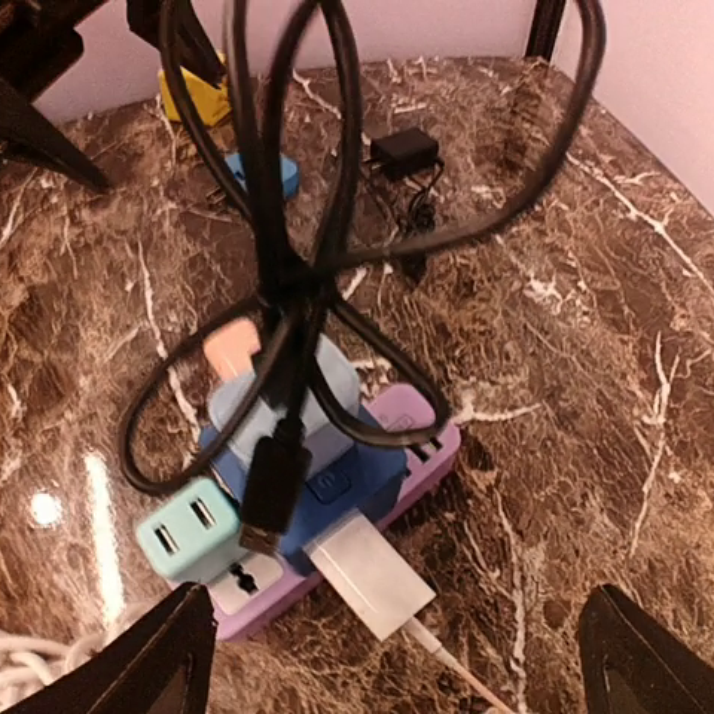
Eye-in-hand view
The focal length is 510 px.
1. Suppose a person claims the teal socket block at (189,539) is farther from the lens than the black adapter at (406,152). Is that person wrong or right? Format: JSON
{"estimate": "wrong"}
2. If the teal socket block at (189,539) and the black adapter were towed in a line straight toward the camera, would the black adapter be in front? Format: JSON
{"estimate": "no"}
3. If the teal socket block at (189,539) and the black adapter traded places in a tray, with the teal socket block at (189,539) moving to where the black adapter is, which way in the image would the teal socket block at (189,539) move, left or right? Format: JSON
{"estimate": "right"}
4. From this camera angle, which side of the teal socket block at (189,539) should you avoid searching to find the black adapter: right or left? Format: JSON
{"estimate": "left"}
